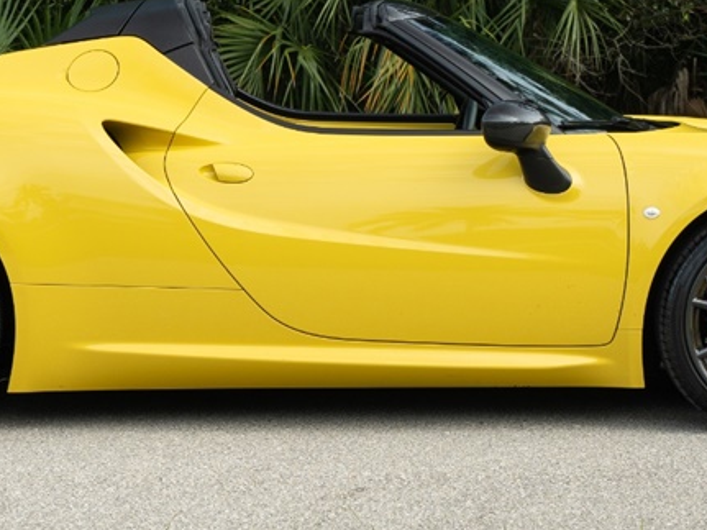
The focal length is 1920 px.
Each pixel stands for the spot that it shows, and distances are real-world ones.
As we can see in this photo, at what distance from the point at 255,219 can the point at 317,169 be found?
0.24 m

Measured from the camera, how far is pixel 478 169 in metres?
5.79

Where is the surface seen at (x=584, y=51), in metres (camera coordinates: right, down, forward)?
(1.86, -1.71, 15.42)

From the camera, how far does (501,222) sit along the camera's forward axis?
18.9 feet

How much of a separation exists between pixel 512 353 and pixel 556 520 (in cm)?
106

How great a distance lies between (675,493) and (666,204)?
40.1 inches

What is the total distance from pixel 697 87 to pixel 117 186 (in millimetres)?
12118

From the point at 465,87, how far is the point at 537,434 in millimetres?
1091

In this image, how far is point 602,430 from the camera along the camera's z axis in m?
5.97

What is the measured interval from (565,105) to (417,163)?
644mm

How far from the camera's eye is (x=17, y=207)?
5744 mm

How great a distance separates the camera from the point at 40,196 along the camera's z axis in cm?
575

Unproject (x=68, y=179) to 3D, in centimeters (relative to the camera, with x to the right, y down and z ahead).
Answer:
(-86, -26, 576)

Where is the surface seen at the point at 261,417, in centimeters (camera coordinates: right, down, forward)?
(-30, 49, 621)

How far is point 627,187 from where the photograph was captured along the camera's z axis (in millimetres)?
5795

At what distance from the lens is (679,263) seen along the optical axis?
5.80 m

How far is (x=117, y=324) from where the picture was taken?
5789mm

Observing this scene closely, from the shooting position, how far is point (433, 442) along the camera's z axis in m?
5.81
